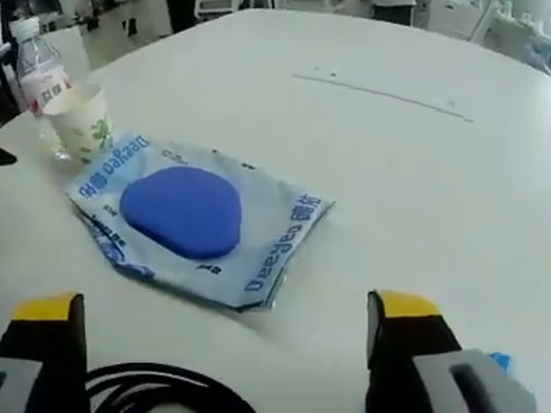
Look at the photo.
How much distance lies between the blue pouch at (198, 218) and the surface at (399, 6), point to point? approximately 105.0 inches
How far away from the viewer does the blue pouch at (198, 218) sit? approximately 8.5 inches
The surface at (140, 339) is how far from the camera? approximately 6.2 inches
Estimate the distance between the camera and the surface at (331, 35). approximately 24.1 inches
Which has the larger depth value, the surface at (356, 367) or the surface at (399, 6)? the surface at (399, 6)
